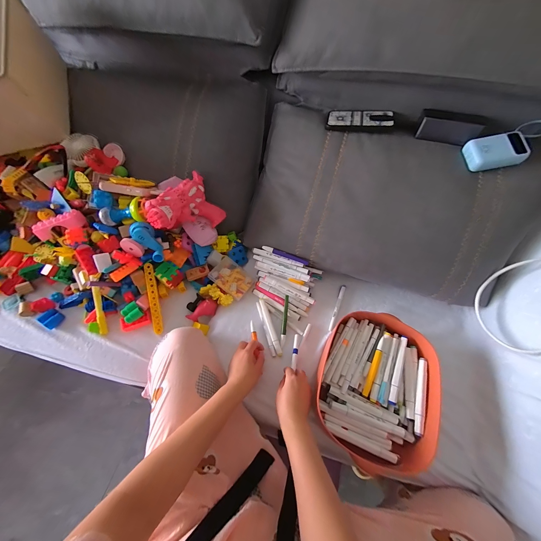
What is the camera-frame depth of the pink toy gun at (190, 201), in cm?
60.7
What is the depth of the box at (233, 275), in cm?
65.5
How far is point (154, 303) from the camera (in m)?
0.60
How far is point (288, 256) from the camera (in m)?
0.63
